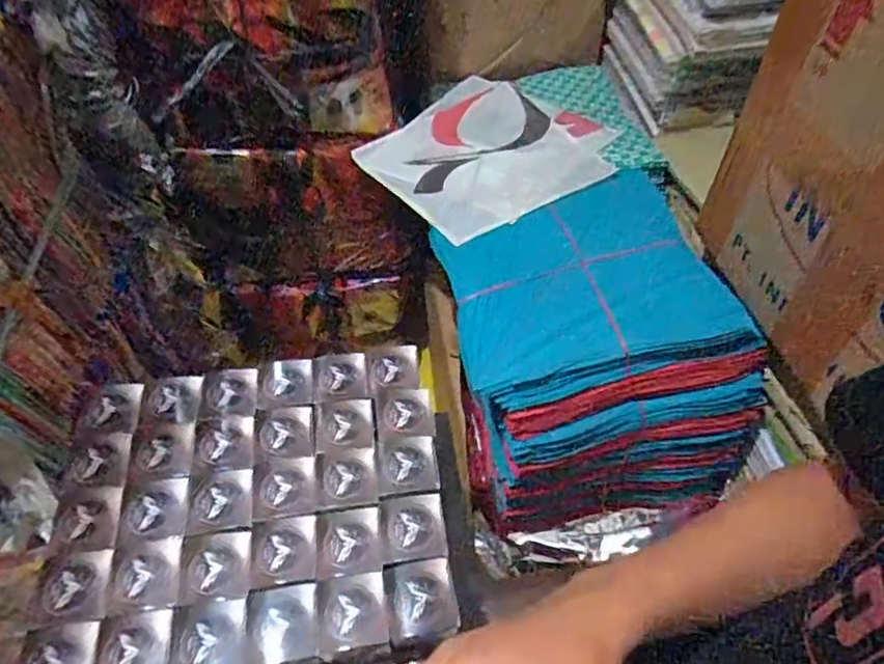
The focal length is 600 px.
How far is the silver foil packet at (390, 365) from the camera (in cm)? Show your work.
Endpoints: (369, 369), (419, 369)
Physical size: about 5.5 cm
Size in the image = 419 - 369 = 50 px
Depth = focal length * physical size / size in the image = 600 * 5.5 / 50 = 66.0 cm
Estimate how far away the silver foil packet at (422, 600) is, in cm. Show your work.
Endpoints: (419, 560), (429, 642)
Physical size: about 7.1 cm
Size in the image = sqrt((429 - 419)^2 + (642 - 560)^2) = 83 px
Depth = focal length * physical size / size in the image = 600 * 7.1 / 83 = 51.3 cm
